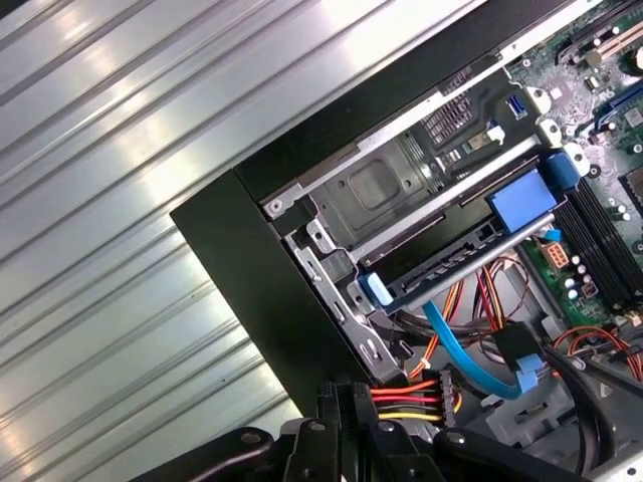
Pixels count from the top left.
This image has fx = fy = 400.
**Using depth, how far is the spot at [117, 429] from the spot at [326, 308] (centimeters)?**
About 29.6 centimeters

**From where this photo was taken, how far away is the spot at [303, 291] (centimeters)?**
About 17.9 centimeters

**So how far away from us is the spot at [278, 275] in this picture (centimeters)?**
About 17.8 centimeters

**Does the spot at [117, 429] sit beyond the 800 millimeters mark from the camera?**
Nope

